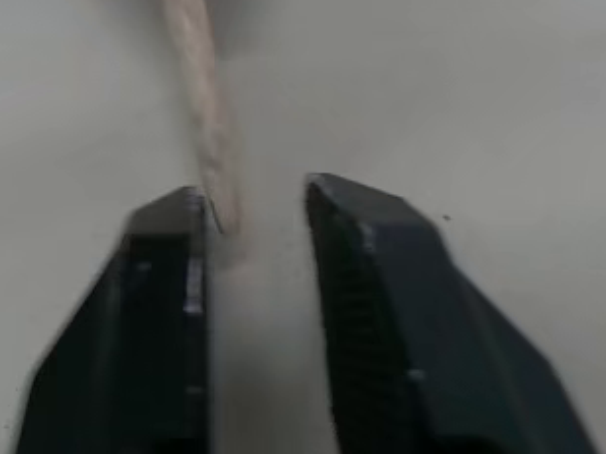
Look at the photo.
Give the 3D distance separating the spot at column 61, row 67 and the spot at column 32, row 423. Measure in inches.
2.3 inches
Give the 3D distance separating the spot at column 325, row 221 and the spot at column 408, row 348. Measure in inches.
1.0 inches
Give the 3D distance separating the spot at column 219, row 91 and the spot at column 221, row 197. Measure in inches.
0.6 inches
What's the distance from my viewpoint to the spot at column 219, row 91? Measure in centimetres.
10.2 centimetres
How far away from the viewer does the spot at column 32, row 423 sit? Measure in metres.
0.063 metres
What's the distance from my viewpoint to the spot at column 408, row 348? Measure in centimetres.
6.8 centimetres
